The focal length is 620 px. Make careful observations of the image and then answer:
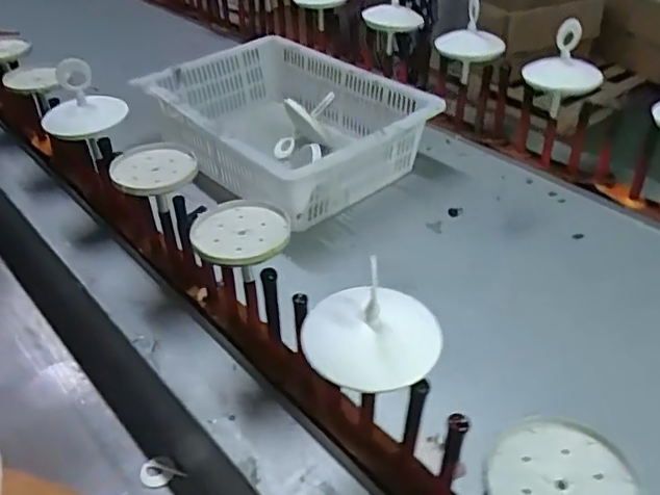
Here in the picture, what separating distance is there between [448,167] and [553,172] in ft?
0.618

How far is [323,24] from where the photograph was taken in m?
1.454

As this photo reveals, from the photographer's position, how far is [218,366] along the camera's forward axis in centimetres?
77.2

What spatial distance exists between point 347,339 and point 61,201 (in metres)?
0.706

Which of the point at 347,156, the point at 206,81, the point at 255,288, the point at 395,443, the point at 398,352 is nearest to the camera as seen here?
the point at 398,352

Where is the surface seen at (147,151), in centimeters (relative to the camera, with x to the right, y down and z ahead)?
(-24.3, -12.8, 82.6)

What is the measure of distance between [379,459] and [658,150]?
0.661 m

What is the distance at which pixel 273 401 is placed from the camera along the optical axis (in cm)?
74.2

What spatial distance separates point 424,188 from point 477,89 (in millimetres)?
258

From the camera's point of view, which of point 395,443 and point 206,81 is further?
point 206,81

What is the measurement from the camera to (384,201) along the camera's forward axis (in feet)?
3.633

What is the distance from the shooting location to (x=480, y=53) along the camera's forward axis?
1123 mm

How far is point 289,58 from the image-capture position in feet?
4.382

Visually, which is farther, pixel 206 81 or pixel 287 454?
pixel 206 81

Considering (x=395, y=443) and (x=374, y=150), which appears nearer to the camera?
(x=395, y=443)

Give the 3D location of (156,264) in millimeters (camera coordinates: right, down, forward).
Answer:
(-257, 25, 918)

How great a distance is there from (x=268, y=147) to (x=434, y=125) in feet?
1.131

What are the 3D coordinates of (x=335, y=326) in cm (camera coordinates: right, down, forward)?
(0.5, 7.2, 56.5)

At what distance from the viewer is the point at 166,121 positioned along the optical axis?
3.573 ft

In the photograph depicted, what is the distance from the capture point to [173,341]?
0.803m

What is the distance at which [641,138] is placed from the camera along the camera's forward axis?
96.6cm

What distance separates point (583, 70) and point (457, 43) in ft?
0.749

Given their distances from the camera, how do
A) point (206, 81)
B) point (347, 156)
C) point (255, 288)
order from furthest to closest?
1. point (206, 81)
2. point (347, 156)
3. point (255, 288)
